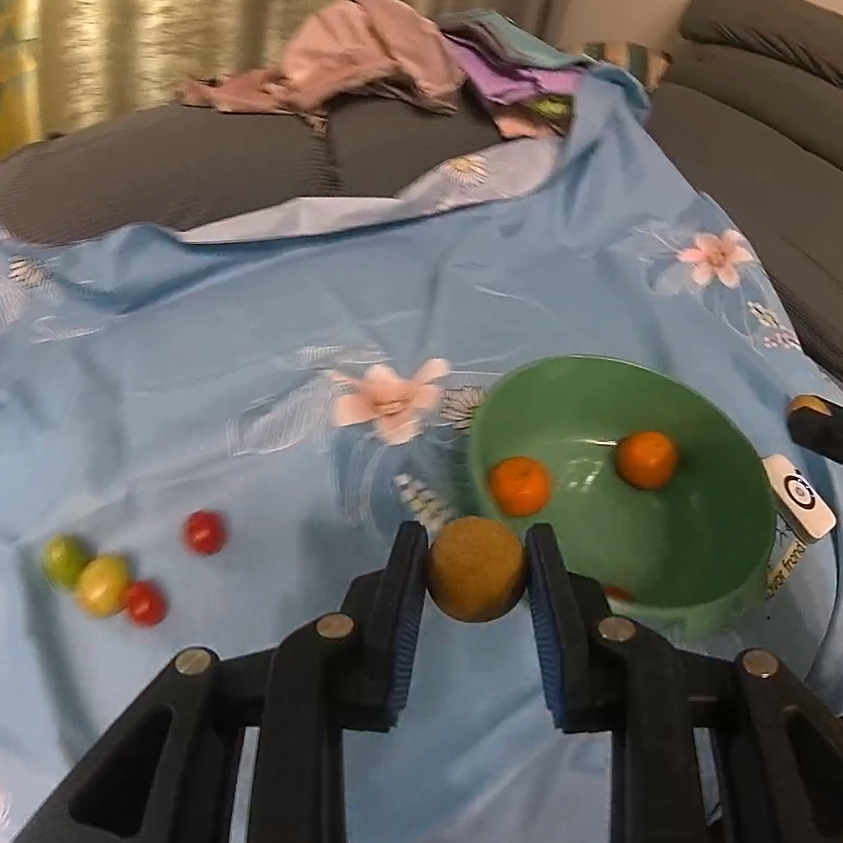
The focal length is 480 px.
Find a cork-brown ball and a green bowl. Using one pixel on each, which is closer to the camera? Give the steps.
Cork-brown ball: pixel (474, 585), depth ~ 10.6 cm
Green bowl: pixel (703, 554), depth ~ 30.9 cm
Comparison: 10.6 < 30.9
Answer: cork-brown ball
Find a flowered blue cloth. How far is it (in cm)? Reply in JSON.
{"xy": [247, 345], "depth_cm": 40.6}
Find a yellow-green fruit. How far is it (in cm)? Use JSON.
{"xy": [101, 585], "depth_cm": 20.6}
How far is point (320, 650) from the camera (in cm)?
7.1
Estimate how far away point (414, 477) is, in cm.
30.3
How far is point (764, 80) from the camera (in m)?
0.67
